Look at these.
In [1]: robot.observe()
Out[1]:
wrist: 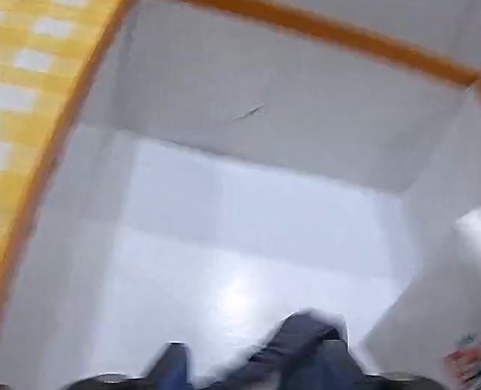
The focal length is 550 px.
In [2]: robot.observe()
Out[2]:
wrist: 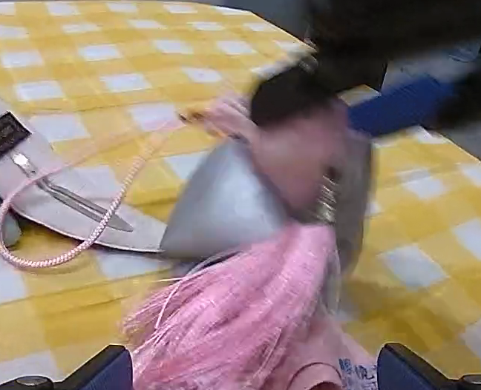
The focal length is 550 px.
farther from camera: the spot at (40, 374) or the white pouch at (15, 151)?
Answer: white pouch at (15, 151)
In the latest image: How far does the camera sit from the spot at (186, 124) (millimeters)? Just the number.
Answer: 323
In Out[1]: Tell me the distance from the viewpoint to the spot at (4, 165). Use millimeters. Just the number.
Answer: 295
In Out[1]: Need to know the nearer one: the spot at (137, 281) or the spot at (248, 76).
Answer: spot at (137, 281)
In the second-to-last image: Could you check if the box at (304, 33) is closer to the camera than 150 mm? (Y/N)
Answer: N
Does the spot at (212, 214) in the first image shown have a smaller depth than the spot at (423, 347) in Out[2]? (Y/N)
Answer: N
